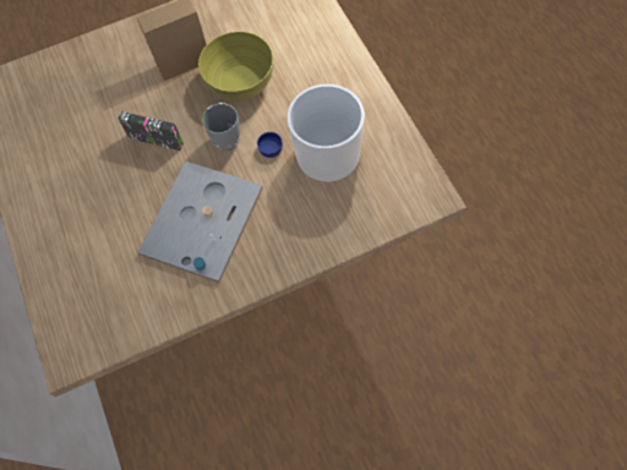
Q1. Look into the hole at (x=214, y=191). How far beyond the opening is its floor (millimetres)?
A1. 12

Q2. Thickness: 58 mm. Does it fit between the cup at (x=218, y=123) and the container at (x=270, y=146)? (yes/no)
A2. no

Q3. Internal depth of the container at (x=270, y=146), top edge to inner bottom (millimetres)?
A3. 15

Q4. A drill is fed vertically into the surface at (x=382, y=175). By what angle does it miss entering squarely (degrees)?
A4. 0

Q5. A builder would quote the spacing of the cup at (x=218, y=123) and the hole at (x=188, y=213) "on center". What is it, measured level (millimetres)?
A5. 175

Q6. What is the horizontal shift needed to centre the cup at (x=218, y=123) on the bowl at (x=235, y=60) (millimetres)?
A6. 142

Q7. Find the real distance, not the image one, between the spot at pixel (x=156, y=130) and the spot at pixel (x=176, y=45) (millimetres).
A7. 186

